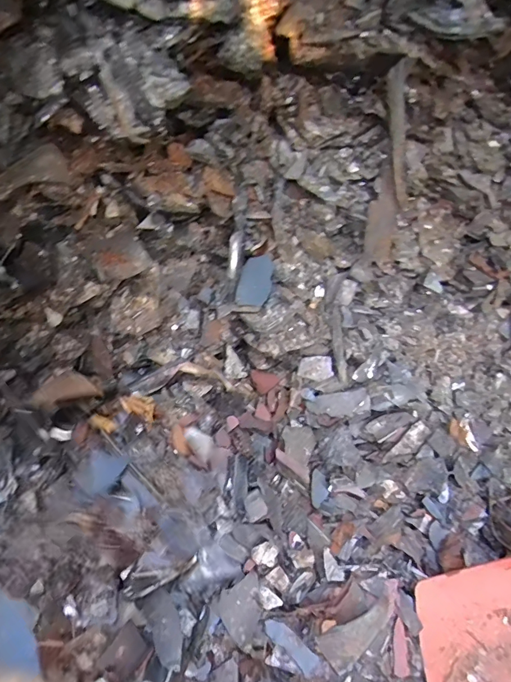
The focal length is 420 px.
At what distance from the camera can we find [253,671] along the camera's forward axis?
27.38 inches

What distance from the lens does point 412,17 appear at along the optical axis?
0.63 meters

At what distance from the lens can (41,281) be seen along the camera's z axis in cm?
67.2

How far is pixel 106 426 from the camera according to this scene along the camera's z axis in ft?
2.50

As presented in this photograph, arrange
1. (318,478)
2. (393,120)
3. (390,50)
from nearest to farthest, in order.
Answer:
(390,50)
(393,120)
(318,478)

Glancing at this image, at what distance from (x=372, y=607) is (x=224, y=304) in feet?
1.97

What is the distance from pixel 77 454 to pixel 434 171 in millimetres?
855

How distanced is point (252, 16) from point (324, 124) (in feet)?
0.63

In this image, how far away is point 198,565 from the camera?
73.1 centimetres

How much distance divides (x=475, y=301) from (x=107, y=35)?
81.7 centimetres

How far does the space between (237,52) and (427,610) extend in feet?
3.18

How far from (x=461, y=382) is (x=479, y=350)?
80 mm

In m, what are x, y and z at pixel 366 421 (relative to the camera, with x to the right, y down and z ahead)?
(0.231, 0.167, 0.876)

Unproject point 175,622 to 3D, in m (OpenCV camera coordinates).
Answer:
(-0.130, 0.457, 0.691)

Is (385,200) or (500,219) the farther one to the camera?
(500,219)

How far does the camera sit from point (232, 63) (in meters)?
0.63

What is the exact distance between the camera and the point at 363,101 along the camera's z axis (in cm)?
72.6

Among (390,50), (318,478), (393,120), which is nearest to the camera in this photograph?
(390,50)

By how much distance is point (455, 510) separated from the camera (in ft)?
2.81

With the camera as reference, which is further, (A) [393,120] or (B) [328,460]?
(B) [328,460]

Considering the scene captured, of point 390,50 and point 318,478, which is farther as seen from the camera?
point 318,478

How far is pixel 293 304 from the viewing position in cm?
81.7

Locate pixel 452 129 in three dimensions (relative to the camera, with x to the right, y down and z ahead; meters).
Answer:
(0.363, -0.390, 0.776)
